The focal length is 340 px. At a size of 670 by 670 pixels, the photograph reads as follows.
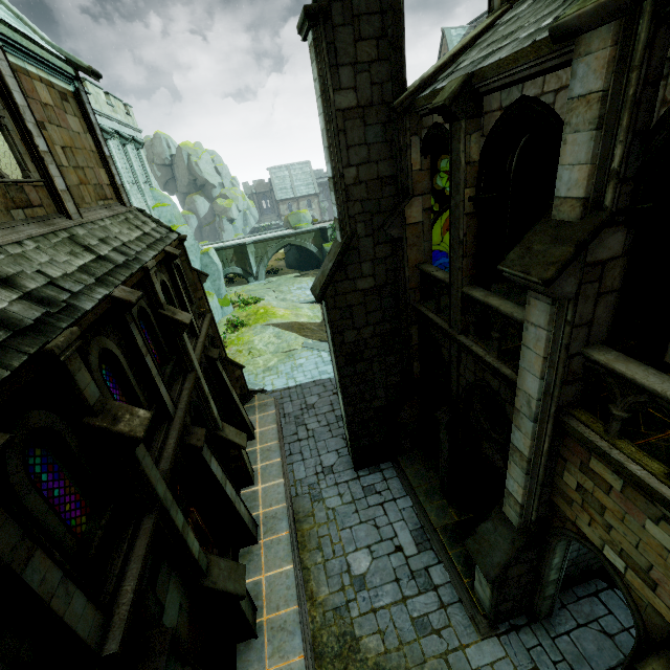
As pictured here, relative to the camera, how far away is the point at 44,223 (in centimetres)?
745

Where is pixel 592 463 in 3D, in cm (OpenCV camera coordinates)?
(417, 208, 544)

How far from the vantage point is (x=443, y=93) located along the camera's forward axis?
21.1 feet

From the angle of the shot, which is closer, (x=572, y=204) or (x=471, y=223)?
(x=572, y=204)

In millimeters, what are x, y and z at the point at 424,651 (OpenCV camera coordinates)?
(2236, 7910, 8367)

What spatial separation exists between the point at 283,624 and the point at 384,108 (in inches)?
543

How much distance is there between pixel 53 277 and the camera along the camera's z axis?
243 inches

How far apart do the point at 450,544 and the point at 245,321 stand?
21.2 m

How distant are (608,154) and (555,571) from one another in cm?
846

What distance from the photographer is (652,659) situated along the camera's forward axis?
482 cm

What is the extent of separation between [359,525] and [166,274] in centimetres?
1098

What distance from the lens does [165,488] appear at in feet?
22.2

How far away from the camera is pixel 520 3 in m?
7.56

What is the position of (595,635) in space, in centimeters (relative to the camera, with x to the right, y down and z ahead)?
(633, 732, 815)

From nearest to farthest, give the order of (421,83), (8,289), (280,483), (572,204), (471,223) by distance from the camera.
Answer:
(572,204)
(8,289)
(471,223)
(421,83)
(280,483)

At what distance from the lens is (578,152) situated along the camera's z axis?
4.20m

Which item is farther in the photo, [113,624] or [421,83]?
[421,83]

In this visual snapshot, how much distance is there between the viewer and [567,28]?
12.6 ft

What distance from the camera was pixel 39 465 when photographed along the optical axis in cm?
729

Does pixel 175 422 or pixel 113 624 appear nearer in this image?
pixel 113 624

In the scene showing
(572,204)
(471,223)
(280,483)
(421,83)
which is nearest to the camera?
(572,204)

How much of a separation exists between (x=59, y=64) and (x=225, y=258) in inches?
1123

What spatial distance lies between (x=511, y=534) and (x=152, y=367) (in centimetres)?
907
